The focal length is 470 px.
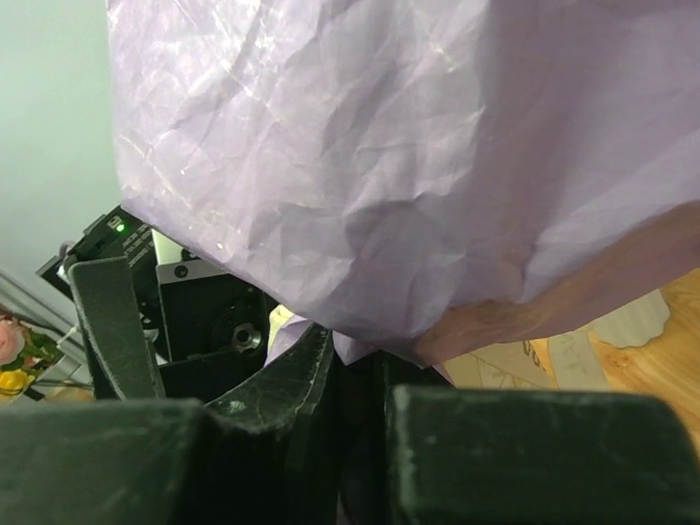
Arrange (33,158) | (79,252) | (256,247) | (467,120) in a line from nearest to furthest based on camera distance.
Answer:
(467,120) < (256,247) < (79,252) < (33,158)

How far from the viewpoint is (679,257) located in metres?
0.087

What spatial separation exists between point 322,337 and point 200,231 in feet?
0.121

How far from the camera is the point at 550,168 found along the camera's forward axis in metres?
0.077

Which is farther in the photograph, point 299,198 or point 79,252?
point 79,252

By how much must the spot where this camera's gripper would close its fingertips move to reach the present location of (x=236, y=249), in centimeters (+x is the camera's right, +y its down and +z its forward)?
(-2.6, -2.0, -5.5)

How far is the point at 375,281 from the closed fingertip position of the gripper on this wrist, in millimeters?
65

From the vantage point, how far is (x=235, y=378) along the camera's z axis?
225 mm

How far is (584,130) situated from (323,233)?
4.8 cm

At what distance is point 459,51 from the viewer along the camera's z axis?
0.069 metres

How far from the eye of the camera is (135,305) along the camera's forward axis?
0.193 m

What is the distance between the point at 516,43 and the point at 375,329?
56 mm

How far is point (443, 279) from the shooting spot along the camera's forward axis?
0.274 ft

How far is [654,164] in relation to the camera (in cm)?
7.3

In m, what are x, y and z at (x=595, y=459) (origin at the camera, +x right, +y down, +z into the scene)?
(0.016, 0.013, 0.030)

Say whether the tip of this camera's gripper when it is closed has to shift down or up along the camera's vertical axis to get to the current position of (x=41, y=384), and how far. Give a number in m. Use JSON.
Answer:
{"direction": "down", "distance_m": 0.204}

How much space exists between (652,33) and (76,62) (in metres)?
0.935

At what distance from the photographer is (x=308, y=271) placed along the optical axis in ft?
0.289

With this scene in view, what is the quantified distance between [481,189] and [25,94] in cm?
95.2

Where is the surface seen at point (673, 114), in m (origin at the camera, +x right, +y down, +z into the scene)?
(0.052, -0.024, 0.071)

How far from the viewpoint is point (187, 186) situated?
100mm

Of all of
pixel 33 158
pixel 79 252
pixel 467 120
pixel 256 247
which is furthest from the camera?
pixel 33 158

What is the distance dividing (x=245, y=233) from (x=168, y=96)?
0.115 feet

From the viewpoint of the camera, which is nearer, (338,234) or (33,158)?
(338,234)

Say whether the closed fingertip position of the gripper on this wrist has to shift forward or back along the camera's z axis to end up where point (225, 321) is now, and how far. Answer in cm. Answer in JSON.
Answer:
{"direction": "forward", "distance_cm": 8.5}

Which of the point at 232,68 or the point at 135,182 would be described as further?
the point at 135,182

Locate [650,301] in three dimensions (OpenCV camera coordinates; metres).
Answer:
(0.306, 0.040, 0.456)
